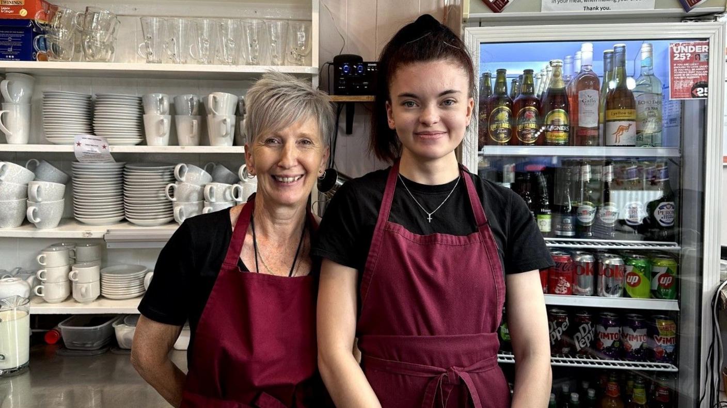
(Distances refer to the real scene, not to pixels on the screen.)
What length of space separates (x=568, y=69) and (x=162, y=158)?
1827 mm

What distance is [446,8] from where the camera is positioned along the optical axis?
92.2 inches

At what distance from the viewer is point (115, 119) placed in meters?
2.06

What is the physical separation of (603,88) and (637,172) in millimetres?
367

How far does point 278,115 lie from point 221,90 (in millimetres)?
1292

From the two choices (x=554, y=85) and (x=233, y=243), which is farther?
(x=554, y=85)

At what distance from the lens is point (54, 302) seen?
207cm

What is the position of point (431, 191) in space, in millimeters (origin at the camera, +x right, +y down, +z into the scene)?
(155, -28, 1126)

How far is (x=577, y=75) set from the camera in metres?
2.00

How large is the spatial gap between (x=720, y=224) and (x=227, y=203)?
5.98 ft

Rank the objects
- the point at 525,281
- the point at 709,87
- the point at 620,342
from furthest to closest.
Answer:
the point at 620,342 → the point at 709,87 → the point at 525,281

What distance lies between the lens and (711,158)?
170 cm

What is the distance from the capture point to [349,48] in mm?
2459

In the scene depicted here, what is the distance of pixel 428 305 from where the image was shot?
104 cm

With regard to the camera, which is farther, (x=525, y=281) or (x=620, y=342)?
(x=620, y=342)

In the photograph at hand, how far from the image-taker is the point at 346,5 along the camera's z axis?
2453mm

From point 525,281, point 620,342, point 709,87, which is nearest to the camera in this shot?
point 525,281

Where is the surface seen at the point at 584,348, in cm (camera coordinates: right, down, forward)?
(92, 61, 208)

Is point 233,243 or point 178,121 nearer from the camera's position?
point 233,243

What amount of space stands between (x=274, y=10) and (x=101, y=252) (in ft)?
4.54

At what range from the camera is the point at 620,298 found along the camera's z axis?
6.34ft

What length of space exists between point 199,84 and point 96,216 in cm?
74

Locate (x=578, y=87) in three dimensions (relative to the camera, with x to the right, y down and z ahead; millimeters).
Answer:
(873, -472, 2021)
